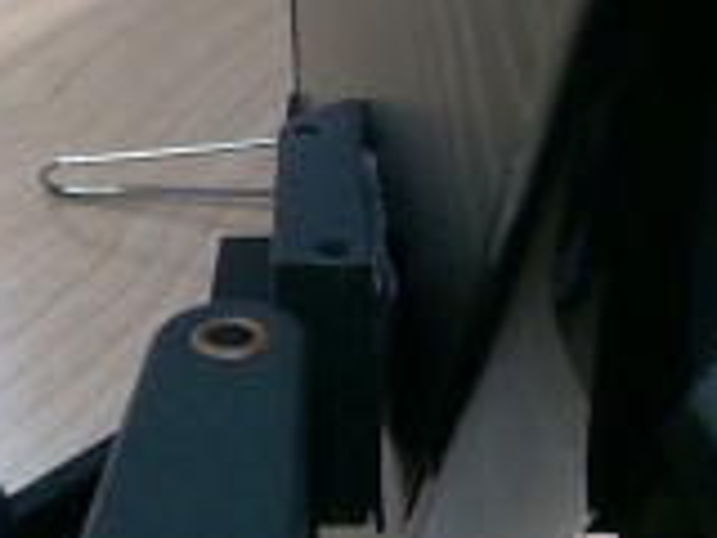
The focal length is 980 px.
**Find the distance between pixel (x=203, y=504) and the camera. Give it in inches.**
The depth is 2.4 inches.

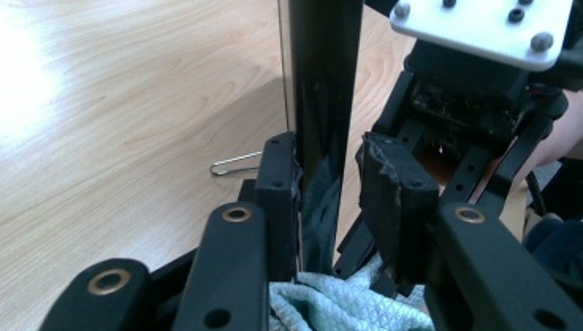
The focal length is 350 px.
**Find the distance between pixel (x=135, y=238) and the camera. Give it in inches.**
The depth is 9.9 inches.

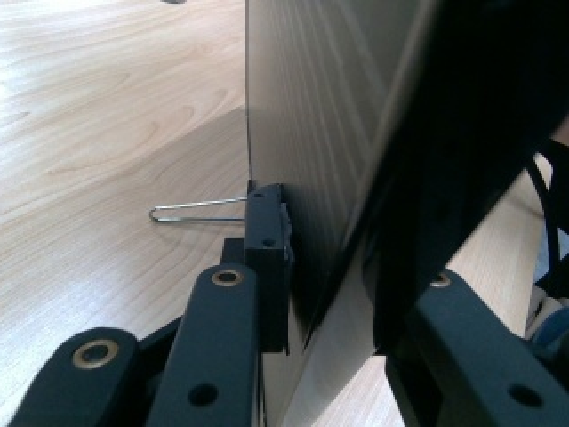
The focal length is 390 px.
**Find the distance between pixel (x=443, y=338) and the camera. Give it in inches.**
The depth is 2.4 inches.

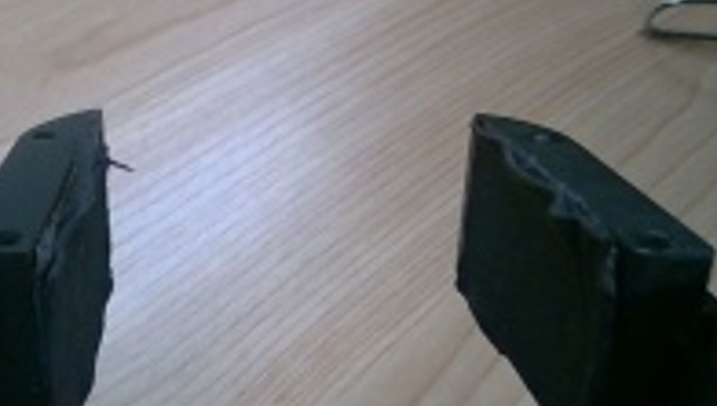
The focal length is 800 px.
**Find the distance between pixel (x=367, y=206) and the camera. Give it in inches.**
The depth is 7.2 inches.

